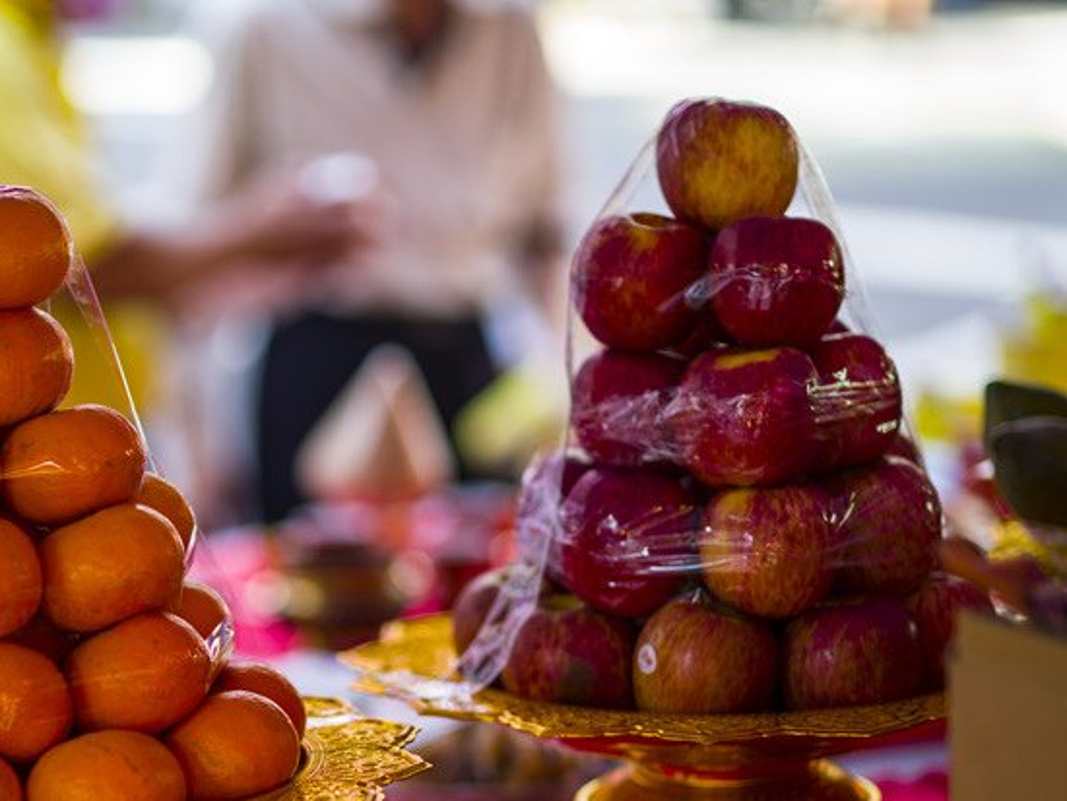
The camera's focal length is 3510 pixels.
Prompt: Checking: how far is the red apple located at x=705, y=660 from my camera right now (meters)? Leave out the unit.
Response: 1.49

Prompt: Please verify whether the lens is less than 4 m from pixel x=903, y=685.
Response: Yes.

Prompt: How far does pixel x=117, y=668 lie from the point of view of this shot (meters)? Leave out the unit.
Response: 1.39

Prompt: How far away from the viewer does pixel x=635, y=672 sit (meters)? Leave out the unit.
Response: 1.52

